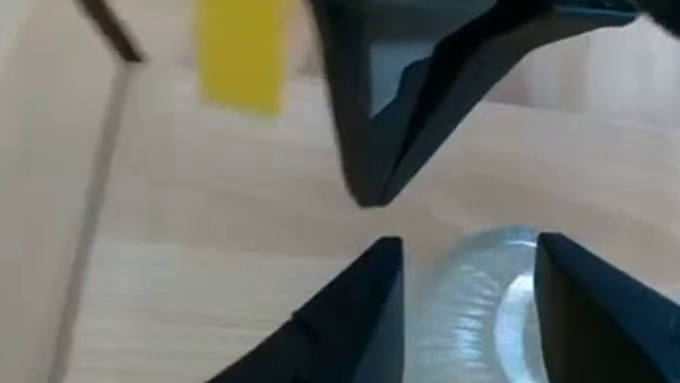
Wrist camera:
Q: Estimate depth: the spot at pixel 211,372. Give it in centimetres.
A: ~24.0cm.
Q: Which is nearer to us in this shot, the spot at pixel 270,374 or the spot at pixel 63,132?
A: The spot at pixel 270,374.
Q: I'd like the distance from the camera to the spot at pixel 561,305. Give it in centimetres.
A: ~8.8cm.
